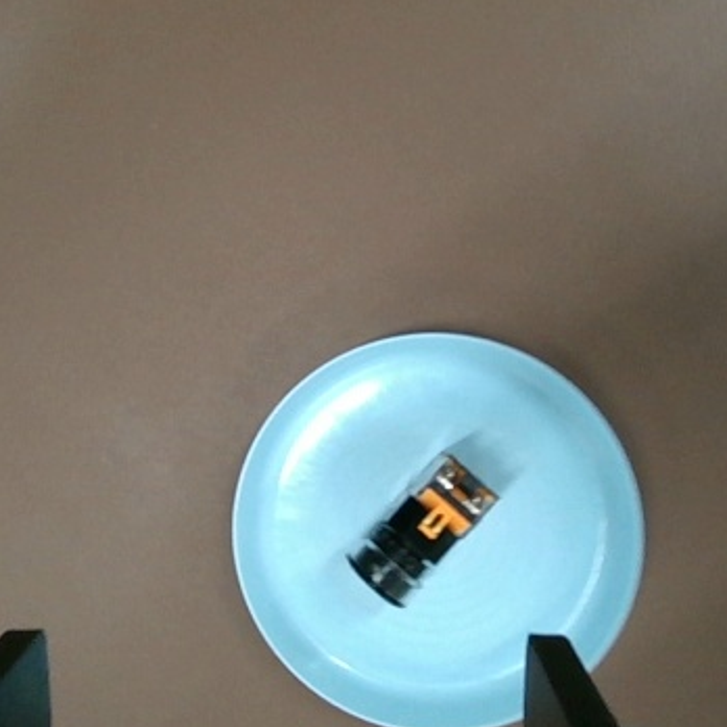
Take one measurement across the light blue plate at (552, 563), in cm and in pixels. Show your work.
Real size ≈ 18.6 cm
Edges: (272, 648), (600, 414)
Apparent size = √((600 - 272)² + (648 - 414)²) = 403 px
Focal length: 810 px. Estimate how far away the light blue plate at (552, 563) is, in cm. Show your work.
Distance from the camera = focal length × real size / apparent size = 810 × 18.6 / 403 = 37.4 cm
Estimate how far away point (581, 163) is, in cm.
36.7
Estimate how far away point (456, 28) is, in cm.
37.1
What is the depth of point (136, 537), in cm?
40.2
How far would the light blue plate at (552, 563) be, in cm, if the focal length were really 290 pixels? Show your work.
Distance from the camera = focal length × real size / apparent size = 290 × 18.6 / 403 = 13.4 cm
